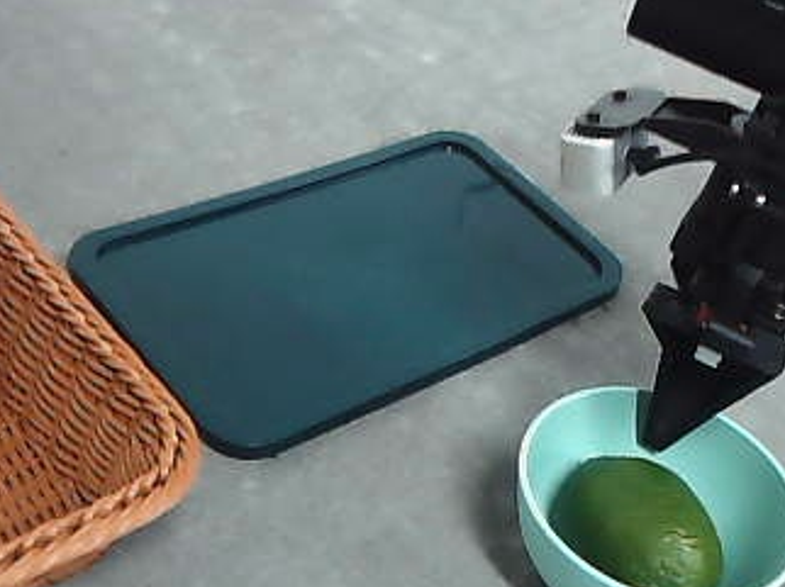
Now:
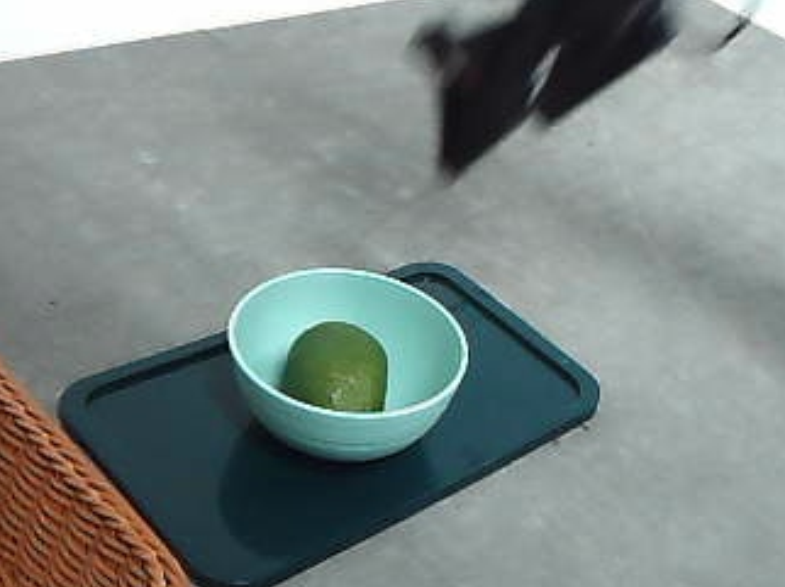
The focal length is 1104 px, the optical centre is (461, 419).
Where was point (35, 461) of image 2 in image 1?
[44, 310]
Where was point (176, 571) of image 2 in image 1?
[188, 427]
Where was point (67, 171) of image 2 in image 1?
[77, 17]
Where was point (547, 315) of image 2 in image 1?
[571, 192]
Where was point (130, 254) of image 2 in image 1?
[142, 107]
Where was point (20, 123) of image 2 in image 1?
out of view
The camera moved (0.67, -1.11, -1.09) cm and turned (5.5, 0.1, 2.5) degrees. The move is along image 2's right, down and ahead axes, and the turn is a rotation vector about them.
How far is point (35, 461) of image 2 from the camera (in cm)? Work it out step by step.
Match in image 1: (44, 310)
Lens distortion: small
With the camera's turn undone = (44, 310) rotated by (-5.5, -0.1, -2.5) degrees = (41, 435)
Shift in y = 435 - 461 = -26 px
Pixels from centre = 435 - 419 = 16 px
Depth = (focal length × move down - pixels from centre × move ahead) / shift = (1104 × (-1.11) - 16 × (-1.09)) / (-26) = (-1225.44 - (-17.44)) / (-26) = -1208 / (-26) = 46.5 cm
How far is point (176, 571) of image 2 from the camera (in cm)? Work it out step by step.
Match in image 1: (188, 427)
Lens distortion: small
With the camera's turn undone = (188, 427) rotated by (-5.5, -0.1, -2.5) degrees = (187, 545)
Shift in y = 545 - 571 = -26 px
Pixels from centre = 545 - 419 = 126 px
Depth = (focal length × move down - pixels from centre × move ahead) / shift = (1104 × (-1.11) - 126 × (-1.09)) / (-26) = (-1225.44 - (-137.34)) / (-26) = -1088.1 / (-26) = 41.8 cm
